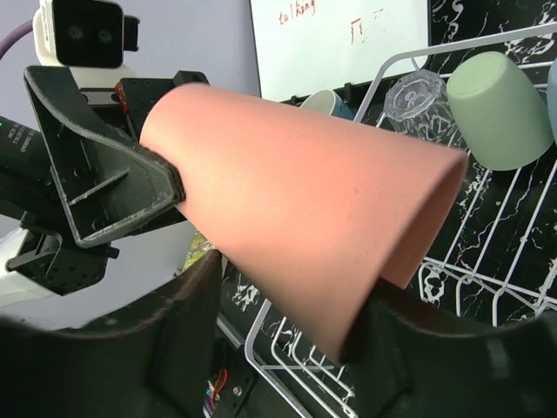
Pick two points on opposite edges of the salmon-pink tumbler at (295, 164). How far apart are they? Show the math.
True size ≈ 12.9 cm
Edges: (207, 85), (415, 271)
Size in pixels = √((415 - 207)² + (271 - 85)²) = 279 px
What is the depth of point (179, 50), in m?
0.715
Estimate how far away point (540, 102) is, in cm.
31.2
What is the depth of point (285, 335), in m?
0.505
